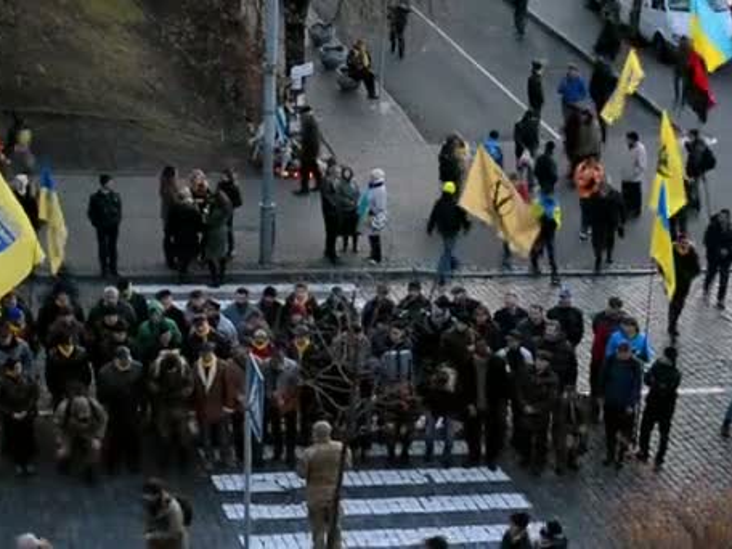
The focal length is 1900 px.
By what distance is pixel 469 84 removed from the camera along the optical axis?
34.0 m

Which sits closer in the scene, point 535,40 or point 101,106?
point 101,106

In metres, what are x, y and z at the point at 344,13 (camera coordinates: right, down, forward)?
(-0.41, -4.94, 35.97)

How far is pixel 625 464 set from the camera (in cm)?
1966

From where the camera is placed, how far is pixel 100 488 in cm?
1832

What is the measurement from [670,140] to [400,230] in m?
6.03

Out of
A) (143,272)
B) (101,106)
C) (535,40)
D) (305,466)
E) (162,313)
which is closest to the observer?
(305,466)

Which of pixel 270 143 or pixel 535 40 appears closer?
pixel 270 143

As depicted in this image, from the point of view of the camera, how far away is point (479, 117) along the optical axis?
32177 mm

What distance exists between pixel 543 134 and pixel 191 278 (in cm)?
922

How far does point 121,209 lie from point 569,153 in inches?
306

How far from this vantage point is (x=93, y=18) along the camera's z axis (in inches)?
1271

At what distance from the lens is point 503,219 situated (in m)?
23.5

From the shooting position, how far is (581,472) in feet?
63.7

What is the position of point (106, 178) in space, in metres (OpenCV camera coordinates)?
(-3.18, -1.17, 23.28)

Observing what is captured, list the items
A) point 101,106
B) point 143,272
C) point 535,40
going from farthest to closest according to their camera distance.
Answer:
point 535,40 → point 101,106 → point 143,272

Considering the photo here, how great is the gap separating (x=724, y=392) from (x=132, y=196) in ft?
30.5

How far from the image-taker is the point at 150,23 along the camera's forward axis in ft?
108

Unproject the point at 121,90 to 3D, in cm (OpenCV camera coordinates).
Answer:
(-391, -294, 3028)

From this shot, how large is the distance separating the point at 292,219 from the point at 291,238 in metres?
0.73

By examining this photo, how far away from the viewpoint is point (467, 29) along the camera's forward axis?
37086 mm

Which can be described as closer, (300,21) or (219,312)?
(219,312)

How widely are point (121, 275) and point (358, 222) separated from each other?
132 inches
